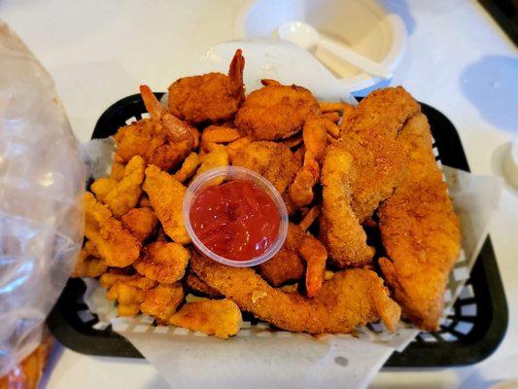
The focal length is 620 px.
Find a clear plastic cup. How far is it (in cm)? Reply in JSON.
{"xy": [226, 177], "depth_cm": 37.6}
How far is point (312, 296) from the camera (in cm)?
35.6
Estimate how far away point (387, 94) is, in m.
0.40
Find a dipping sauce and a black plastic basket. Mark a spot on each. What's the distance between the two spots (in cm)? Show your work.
Dipping sauce: at (235, 220), depth ≈ 35.9 cm
Black plastic basket: at (425, 350), depth ≈ 34.0 cm
Difference in the image plane ≈ 12.7 cm
Depth difference = 35.9 - 34.0 = 1.9 cm
Distance = √(difference in the image plane² + depth difference²) = √(12.7² + 1.9²) = 12.8 cm
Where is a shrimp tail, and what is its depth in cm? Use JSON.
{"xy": [237, 75], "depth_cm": 39.1}
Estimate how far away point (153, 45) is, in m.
0.52
